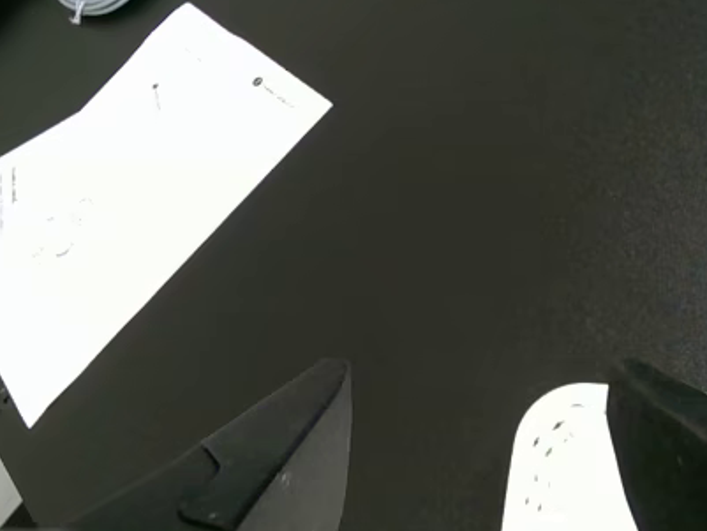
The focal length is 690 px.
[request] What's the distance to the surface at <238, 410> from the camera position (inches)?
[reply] 15.9 in
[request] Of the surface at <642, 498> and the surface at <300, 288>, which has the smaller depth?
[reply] the surface at <642, 498>
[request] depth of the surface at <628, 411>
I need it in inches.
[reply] 3.7 in
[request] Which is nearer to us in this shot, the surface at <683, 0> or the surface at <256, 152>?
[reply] the surface at <683, 0>
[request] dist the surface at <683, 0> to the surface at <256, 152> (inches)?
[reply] 11.4 in
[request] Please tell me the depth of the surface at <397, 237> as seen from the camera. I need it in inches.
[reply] 16.0 in
